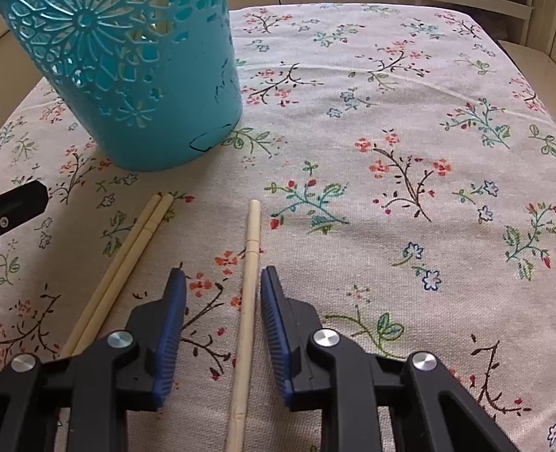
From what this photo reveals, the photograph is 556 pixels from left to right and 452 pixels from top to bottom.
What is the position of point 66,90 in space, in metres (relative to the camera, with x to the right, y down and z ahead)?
(-0.101, -0.065, 0.122)

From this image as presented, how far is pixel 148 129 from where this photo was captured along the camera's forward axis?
150 millimetres

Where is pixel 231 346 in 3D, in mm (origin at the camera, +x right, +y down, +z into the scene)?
(-17, 47, 120)

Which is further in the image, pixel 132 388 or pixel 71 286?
pixel 71 286

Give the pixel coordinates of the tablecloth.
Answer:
[437, 216]

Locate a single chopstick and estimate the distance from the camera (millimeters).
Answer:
[247, 295], 130 millimeters

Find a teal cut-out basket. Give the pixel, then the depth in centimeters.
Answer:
[126, 58], 11.3 centimeters

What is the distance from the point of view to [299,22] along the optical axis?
10.28 inches

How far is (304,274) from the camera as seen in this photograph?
0.437 ft

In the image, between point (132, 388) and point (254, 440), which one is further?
point (254, 440)

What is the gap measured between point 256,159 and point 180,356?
108 mm

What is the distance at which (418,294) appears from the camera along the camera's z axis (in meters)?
0.122

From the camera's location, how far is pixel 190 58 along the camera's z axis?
13.2 centimetres

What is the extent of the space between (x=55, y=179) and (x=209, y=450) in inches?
7.69

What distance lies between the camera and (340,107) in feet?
0.619

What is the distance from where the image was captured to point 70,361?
6.8 cm

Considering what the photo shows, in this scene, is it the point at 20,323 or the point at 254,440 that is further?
the point at 20,323

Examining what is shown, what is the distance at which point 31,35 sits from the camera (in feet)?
0.297

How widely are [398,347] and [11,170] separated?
0.291 m

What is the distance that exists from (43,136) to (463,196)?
0.308 meters
